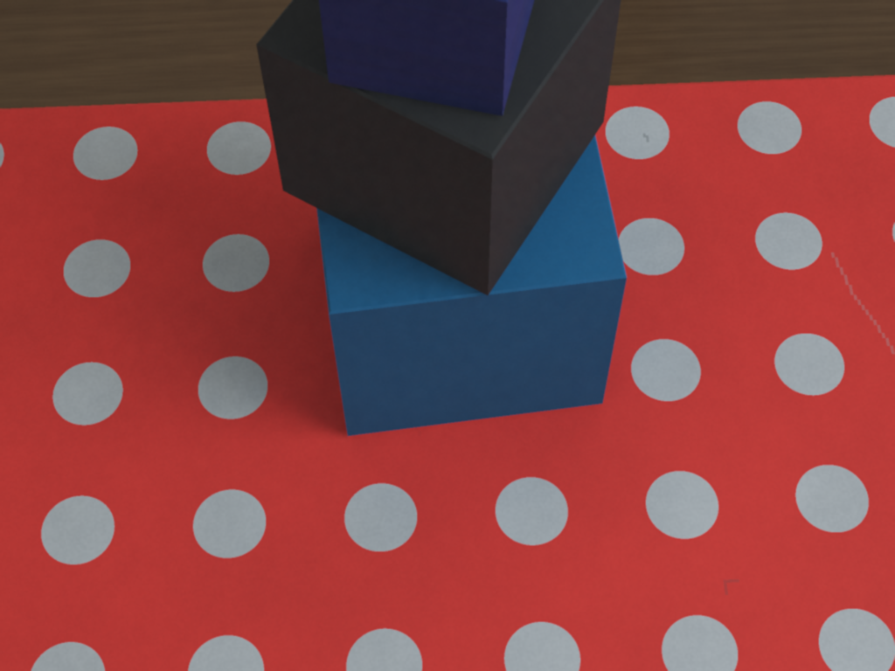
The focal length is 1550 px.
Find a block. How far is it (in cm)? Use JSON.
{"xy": [440, 154], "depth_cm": 25.2}
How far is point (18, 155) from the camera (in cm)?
36.6
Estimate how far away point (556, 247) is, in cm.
28.9
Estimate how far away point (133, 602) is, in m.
0.315
